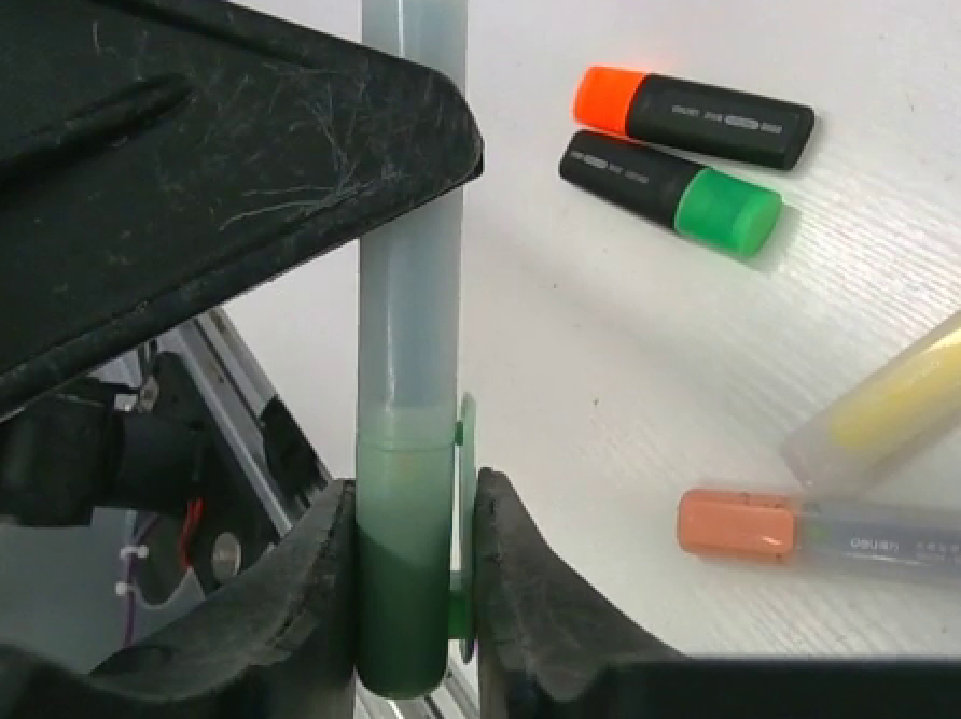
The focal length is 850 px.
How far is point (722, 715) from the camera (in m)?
0.032
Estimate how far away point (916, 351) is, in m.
0.258
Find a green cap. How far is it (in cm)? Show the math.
Location: (729, 214)
Edge pixels: (683, 196), (772, 230)
Span in the image = √((772 − 683)² + (230 − 196)²) = 95 px
True span ≈ 3.5 cm
Depth = focal length × true span / span in the image = 850 × 3.5 / 95 = 31.3 cm
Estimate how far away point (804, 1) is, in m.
0.316
